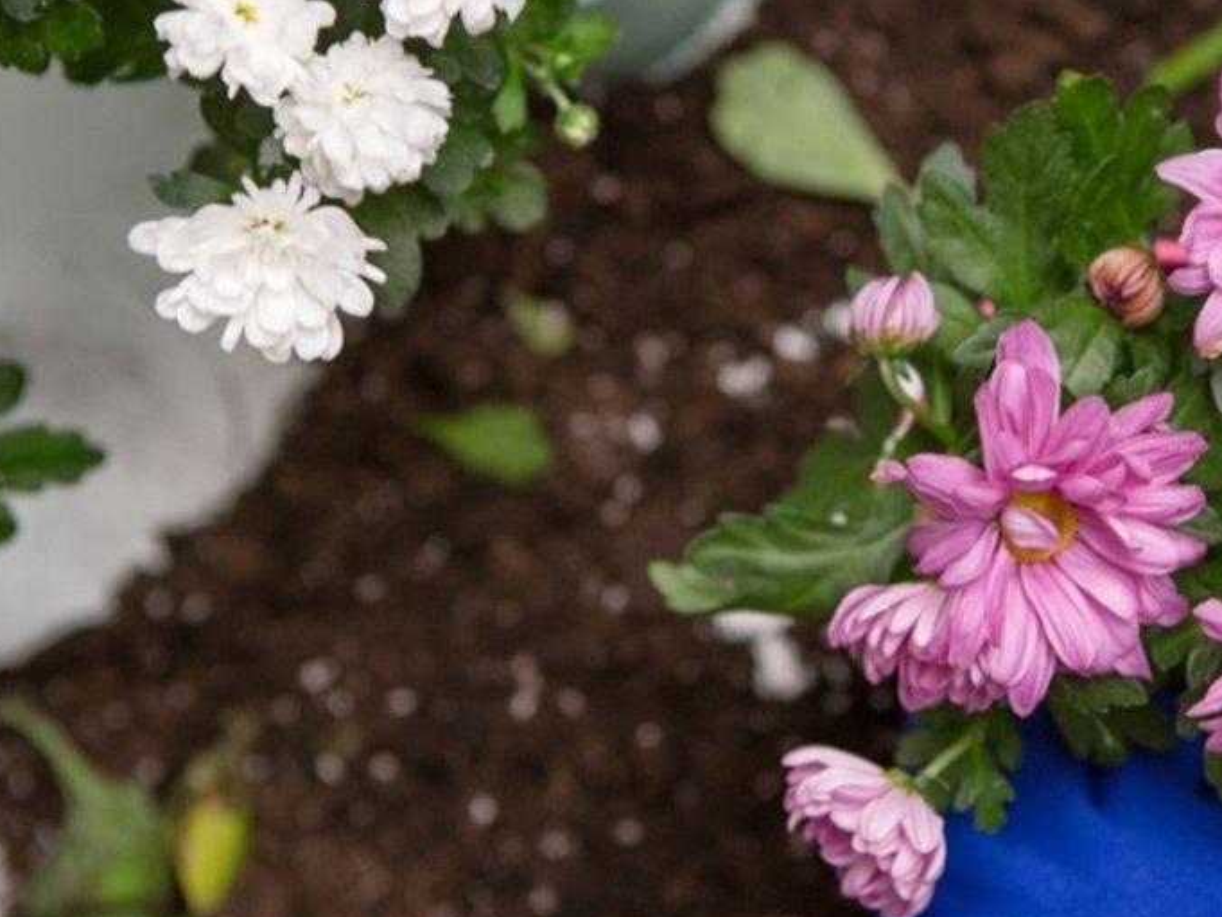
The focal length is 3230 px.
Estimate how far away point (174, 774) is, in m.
0.94
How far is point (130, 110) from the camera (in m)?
0.90
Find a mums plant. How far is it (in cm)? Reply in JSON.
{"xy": [1136, 467], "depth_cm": 66.7}
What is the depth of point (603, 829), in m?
0.93
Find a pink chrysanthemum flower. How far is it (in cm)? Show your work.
Location: (1054, 528)
Opposite edges: (1030, 711), (1050, 340)
Apparent span = √((1050 − 1030)² + (711 − 340)²) = 372 px
Real span ≈ 7.8 cm
Depth = focal length × real span / apparent span = 3230 × 7.8 / 372 = 67.7 cm
